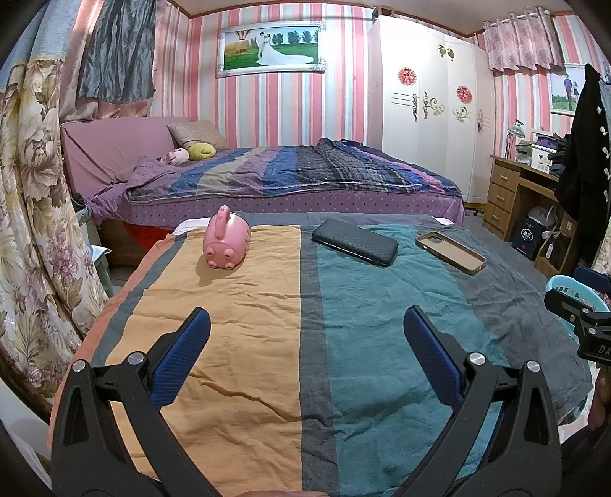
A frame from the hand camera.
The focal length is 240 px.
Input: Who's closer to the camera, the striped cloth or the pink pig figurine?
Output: striped cloth
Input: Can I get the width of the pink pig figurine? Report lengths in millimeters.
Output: 74
